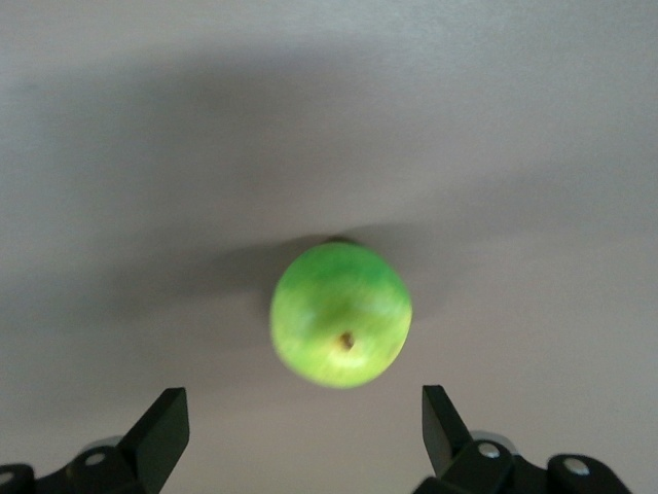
What's the depth to point (x=457, y=192)? Tell me briefly.
Close to 24.1 centimetres.
Has the apple located at (x=342, y=313) got more than 30 centimetres of space between it and the camera? Reply YES or NO.
NO.
What's the distance to point (x=498, y=265) from the camera position? Tell me briefly.
Approximately 26.4 centimetres.
Is point (x=306, y=315) more remote from the camera than point (x=415, y=411)? Reply YES or NO.
NO.
